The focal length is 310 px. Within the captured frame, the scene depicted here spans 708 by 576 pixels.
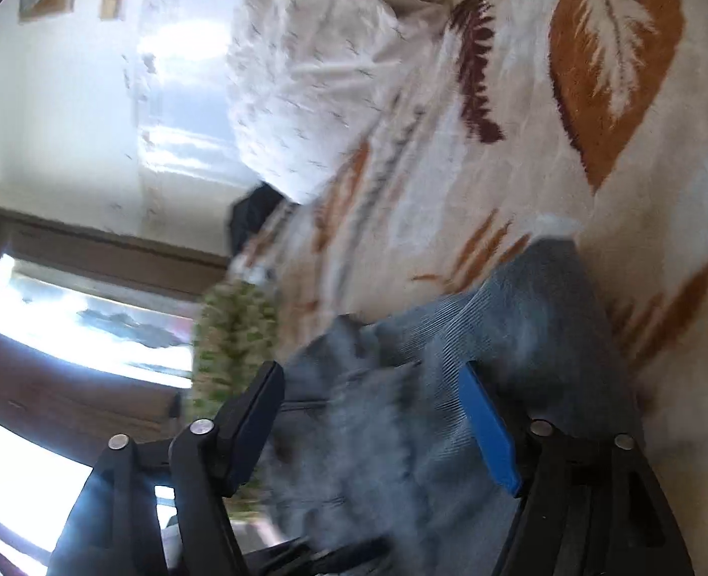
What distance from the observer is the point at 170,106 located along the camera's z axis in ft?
2.12

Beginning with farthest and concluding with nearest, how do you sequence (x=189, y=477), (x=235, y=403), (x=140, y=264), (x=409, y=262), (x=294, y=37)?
(x=140, y=264), (x=294, y=37), (x=409, y=262), (x=235, y=403), (x=189, y=477)

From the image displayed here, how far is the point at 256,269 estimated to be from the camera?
0.69 metres

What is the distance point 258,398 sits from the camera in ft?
0.30

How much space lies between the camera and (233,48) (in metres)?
0.35

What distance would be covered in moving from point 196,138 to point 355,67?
28.63 inches

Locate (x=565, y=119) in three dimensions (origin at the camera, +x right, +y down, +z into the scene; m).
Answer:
(0.102, -0.082, 0.108)

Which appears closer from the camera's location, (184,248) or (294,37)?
(294,37)

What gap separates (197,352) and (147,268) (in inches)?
33.60

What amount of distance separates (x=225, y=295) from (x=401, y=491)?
20.00 inches

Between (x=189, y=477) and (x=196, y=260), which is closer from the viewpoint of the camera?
(x=189, y=477)

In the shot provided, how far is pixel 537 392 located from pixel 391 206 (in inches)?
8.04

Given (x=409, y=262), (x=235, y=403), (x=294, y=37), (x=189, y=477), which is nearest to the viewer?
(x=189, y=477)

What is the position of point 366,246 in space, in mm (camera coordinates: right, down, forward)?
(12, -40, 292)

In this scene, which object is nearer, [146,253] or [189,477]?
[189,477]

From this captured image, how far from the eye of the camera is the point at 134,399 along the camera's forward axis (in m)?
0.88

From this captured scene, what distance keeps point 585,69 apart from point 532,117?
0.146ft

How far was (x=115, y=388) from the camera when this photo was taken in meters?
0.85

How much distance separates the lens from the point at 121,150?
29.89 inches

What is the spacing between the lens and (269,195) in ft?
1.90

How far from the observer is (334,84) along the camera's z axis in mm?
290

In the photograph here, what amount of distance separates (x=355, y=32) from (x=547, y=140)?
0.24 m

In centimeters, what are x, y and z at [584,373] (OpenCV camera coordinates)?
(7.4, 2.8, 7.7)
